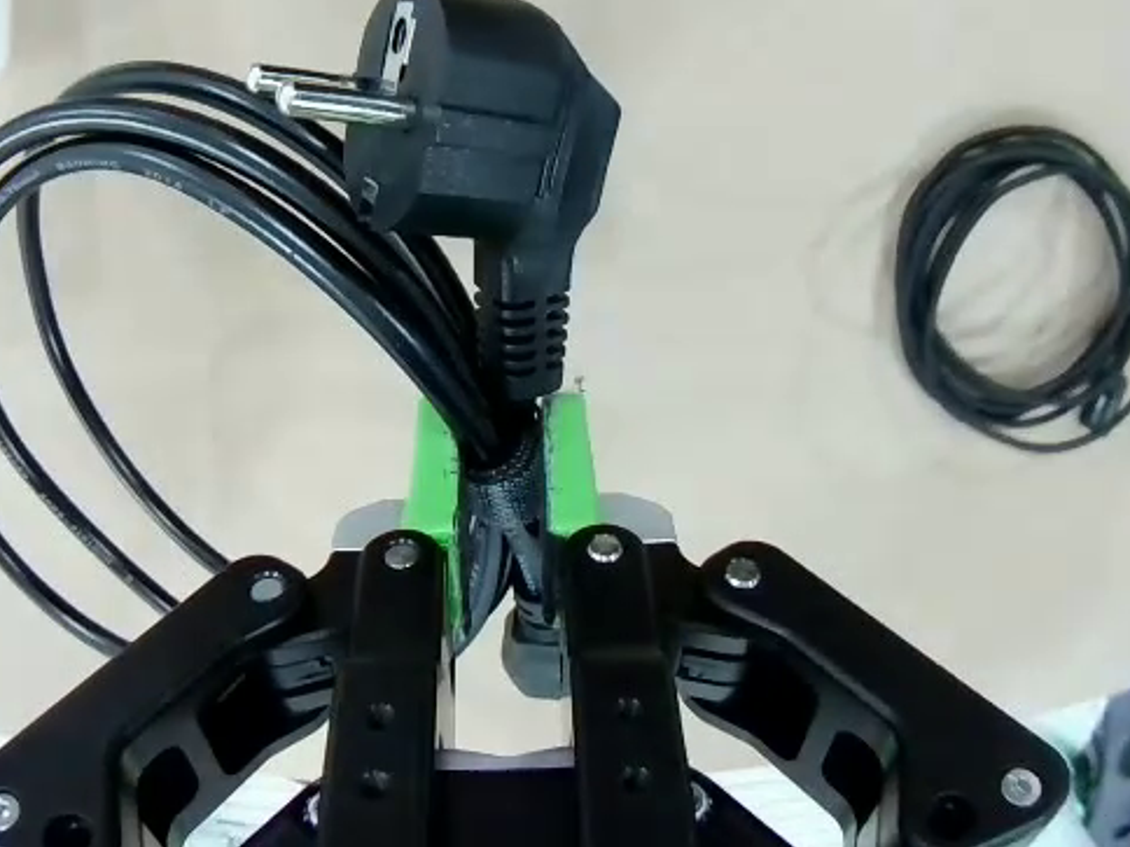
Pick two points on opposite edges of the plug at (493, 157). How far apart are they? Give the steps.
Actual span ~ 3.8 cm
Edge pixels: (402, 232), (591, 79)
Span in pixels = sqrt((591 - 402)**2 + (232 - 79)**2) = 243 px
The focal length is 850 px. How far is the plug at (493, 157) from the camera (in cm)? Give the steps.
Distance from the camera = focal length * actual span / span in pixels = 850 * 3.8 / 243 = 13.3 cm
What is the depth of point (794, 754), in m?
0.10
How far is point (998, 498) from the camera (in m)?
0.36
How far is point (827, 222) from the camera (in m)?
0.32
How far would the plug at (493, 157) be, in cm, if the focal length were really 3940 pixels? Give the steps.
Distance from the camera = focal length * actual span / span in pixels = 3940 * 3.8 / 243 = 61.6 cm
